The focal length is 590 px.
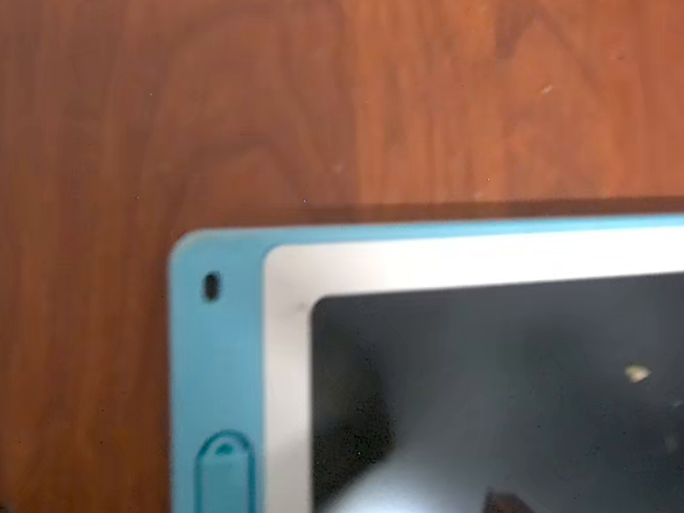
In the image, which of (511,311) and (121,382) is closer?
(121,382)

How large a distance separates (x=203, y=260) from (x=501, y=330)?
0.062 metres

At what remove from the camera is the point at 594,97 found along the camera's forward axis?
5.25 inches

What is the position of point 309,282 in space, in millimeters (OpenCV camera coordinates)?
(-7, 4, 111)

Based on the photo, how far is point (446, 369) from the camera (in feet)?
0.407

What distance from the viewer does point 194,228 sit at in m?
0.103

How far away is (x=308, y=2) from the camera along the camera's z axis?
10.7 cm

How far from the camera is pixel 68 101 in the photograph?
0.093 metres

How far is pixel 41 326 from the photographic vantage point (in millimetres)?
95

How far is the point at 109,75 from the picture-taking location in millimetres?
95

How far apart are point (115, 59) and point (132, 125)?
11mm

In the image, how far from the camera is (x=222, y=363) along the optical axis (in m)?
0.106

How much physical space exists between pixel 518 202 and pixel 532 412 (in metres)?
0.040

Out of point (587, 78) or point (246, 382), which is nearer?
point (246, 382)

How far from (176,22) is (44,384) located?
2.44 inches

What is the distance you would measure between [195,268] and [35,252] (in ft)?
0.087

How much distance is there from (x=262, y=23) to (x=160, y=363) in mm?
60

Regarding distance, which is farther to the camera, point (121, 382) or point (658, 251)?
point (658, 251)

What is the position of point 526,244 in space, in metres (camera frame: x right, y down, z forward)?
(0.036, -0.003, 0.127)

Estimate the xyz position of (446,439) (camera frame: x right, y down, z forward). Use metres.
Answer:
(0.019, 0.033, 0.125)

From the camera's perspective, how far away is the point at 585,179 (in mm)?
135
